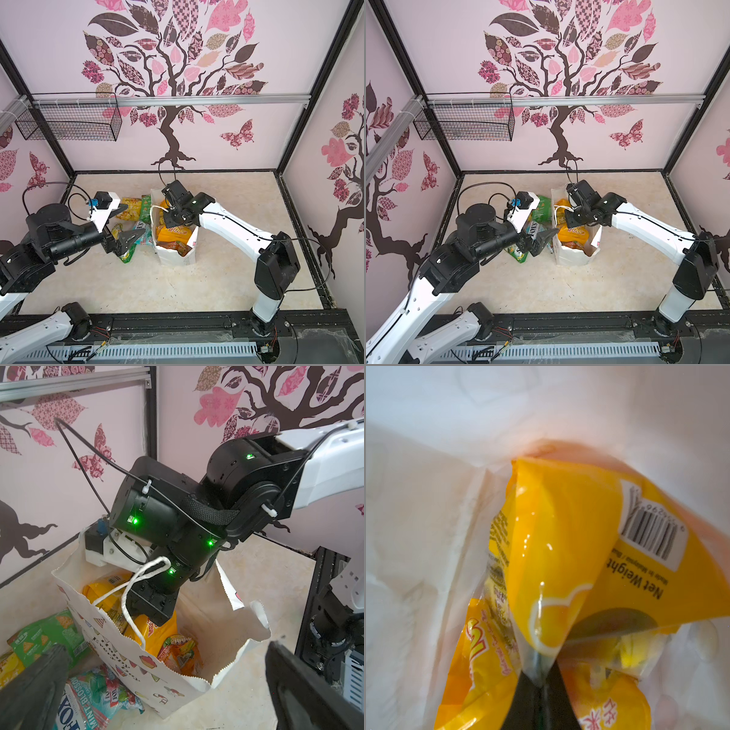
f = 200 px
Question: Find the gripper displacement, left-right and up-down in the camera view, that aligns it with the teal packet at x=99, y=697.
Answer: left by 4.3 inches; down by 11.7 inches

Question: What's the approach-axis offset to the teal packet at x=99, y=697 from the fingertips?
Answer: ~5.5 inches

